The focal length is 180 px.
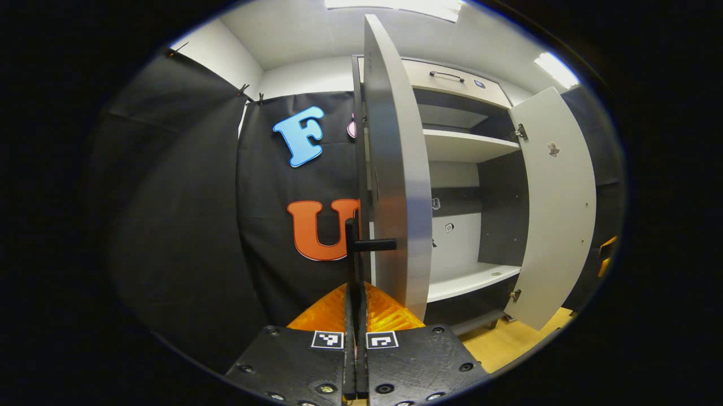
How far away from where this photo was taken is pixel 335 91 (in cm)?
76.2

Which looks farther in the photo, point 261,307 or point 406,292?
point 261,307

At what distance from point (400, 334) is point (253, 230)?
78.8 cm

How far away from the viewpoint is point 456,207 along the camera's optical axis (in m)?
0.615

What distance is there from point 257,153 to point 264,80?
983 mm

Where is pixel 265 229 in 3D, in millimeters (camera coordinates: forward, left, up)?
(695, 402, -114)

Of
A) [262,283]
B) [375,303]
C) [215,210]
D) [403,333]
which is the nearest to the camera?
[403,333]

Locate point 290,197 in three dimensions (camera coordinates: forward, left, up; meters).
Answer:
(0.720, 0.293, 0.042)

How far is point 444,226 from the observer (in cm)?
61.3

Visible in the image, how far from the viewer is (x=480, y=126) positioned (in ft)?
1.698

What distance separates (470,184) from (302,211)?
695mm

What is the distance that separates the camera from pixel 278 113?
2.384ft

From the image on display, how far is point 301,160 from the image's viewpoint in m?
0.735

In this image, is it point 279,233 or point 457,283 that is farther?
point 279,233

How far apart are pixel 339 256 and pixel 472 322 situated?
63.7cm

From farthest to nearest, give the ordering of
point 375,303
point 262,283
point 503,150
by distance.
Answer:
point 262,283
point 503,150
point 375,303

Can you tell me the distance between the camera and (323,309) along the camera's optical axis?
9.6 centimetres

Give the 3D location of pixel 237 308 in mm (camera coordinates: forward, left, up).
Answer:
(511, 513, -489)

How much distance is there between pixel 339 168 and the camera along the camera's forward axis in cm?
75.5

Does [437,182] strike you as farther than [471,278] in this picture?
Yes

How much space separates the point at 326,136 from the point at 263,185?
37.4 cm

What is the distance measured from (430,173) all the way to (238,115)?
0.913 meters

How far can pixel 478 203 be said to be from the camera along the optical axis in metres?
0.617
